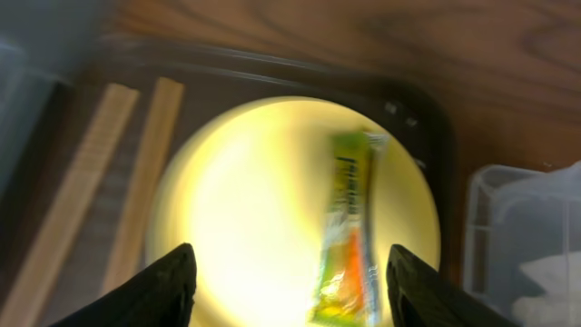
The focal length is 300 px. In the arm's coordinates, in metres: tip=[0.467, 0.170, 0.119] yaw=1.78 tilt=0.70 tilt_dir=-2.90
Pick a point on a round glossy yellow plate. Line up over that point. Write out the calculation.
Round glossy yellow plate: at (245, 191)
Going straight down, the gripper lands at: (291, 257)
Offset right in the image ≈ -0.034 m
Offset up in the image ≈ 0.046 m
Image right, in the arm's axes = (cos(yaw), sin(yaw)) = (cos(1.78), sin(1.78)) = (-0.208, 0.978)
Image up, in the arm's axes = (-sin(yaw), cos(yaw)) = (-0.978, -0.208)
Move = offset right × image right + offset up × image up = -0.034 × (-0.208, 0.978) + 0.046 × (-0.978, -0.208) = (-0.038, -0.043) m
Target = tip + move = (0.467, 0.170) + (-0.038, -0.043) = (0.429, 0.127) m
Distance to move = √((-0.038)² + (-0.043)²) = 0.057 m
Lined up already (within 0.02 m)? 0.057 ≥ 0.02, so no
